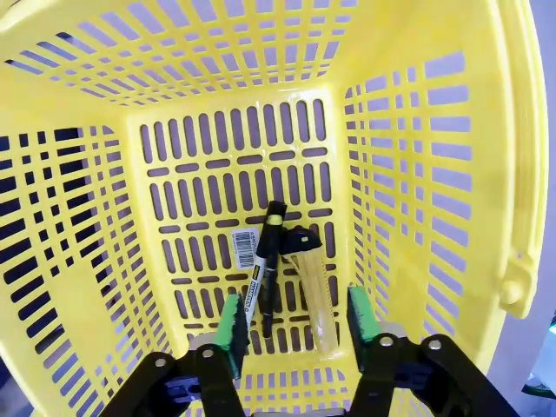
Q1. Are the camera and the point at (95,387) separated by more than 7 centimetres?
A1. yes

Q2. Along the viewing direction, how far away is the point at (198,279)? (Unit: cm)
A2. roughly 29.2 centimetres

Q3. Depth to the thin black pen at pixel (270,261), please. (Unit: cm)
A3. roughly 27.0 centimetres

